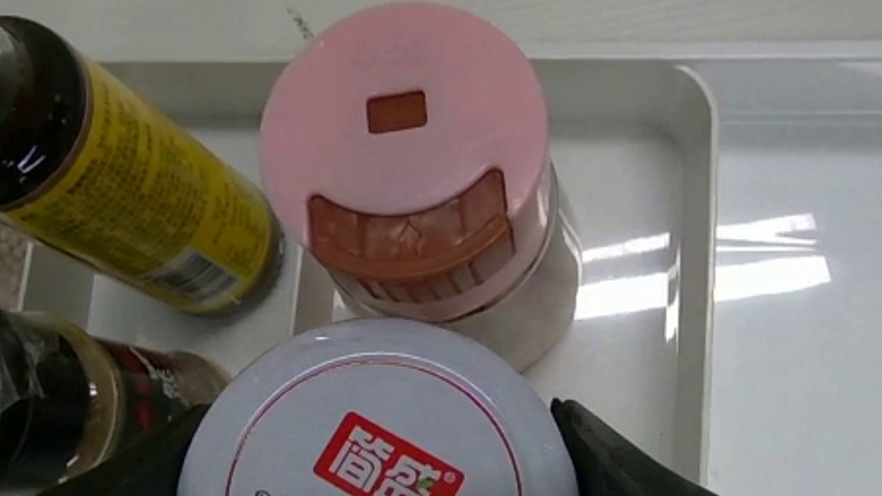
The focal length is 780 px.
**how far left or right do the fingers have to go to be in line with the slim amber yellow-labelled bottle at pixel column 16, row 128
No need to be exact.**
Left: 6cm.

**Distance from the end of the fingers to the red-white-topped jar at pixel column 404, row 136, please. No need to be exact.**
6cm.

**The slim amber yellow-labelled bottle at pixel column 16, row 128: how far in front of the fingers, along the direction the hand points? No need to be exact.**
3cm.

**In this image, how far are the gripper's fingertips from the blue-labelled white-lidded jar at pixel column 379, row 495? No need to be exact.**
4cm.

